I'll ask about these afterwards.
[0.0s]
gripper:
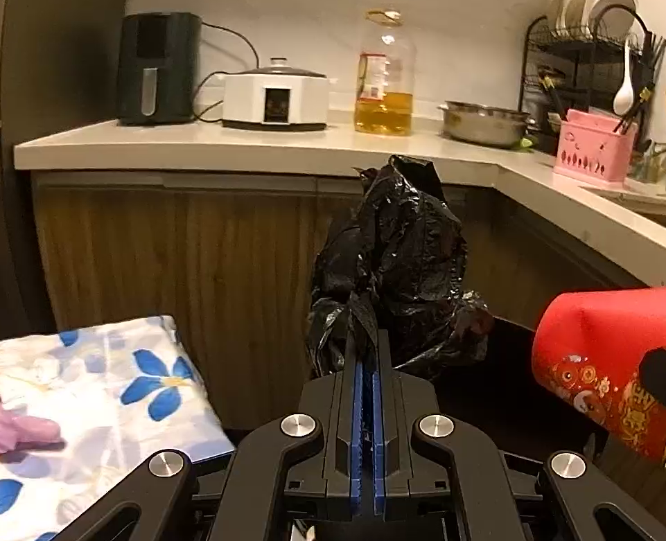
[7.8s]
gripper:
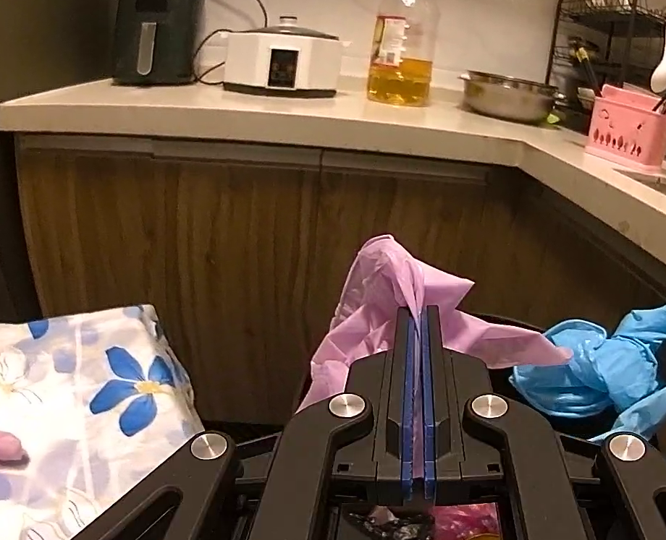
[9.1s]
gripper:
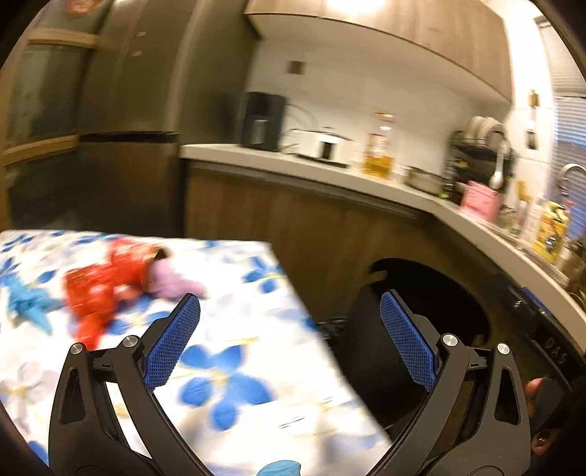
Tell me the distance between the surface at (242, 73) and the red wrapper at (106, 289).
roughly 49.3 inches
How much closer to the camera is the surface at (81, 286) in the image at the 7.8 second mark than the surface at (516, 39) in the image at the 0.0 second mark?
14.1 inches
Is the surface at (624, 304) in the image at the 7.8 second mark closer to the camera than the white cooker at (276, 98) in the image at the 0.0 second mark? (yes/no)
yes
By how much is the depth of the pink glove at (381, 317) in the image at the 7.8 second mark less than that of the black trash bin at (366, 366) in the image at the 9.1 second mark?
3.5 inches
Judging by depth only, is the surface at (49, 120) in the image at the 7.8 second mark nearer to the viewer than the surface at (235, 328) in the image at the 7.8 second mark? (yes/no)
yes
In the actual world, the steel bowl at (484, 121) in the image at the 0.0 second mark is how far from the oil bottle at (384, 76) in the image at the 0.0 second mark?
roughly 11.7 inches
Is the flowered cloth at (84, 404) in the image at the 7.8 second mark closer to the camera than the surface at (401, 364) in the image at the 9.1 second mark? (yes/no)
no
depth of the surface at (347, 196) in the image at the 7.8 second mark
roughly 28.8 inches
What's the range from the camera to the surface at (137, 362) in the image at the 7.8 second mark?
roughly 14.2 inches
